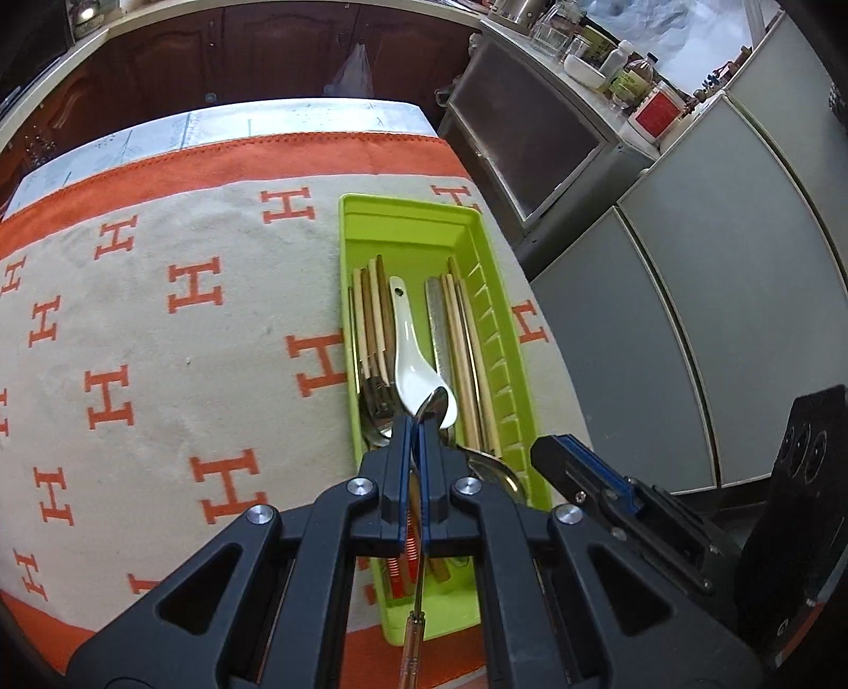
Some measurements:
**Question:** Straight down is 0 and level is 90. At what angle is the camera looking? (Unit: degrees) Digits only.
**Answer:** 29

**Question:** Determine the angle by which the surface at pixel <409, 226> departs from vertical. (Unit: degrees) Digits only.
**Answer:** 11

